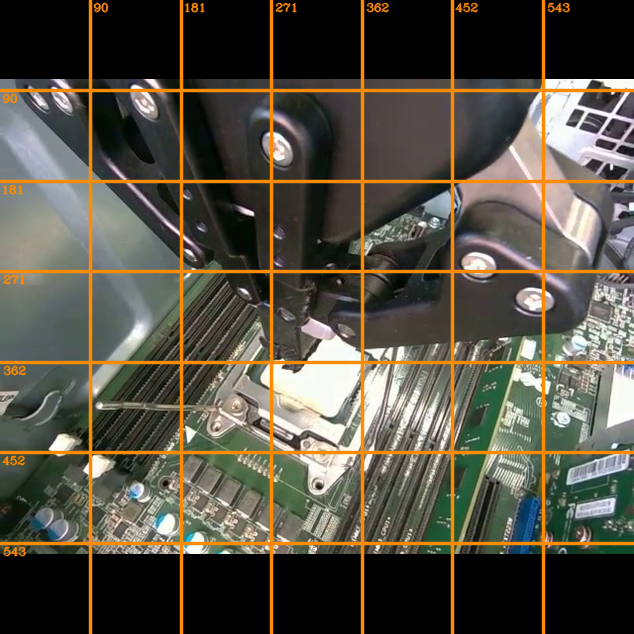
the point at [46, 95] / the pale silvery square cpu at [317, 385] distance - 15.0 centimetres
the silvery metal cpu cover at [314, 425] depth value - 18.5 centimetres
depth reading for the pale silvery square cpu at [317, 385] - 19.4 centimetres
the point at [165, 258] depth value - 20.7 centimetres
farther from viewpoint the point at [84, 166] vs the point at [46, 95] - The point at [84, 166]
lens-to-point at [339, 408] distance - 18.9 centimetres
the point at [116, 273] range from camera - 18.2 centimetres
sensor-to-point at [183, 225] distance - 10.9 centimetres
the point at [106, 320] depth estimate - 19.1 centimetres
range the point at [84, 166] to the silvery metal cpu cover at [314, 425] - 14.2 centimetres
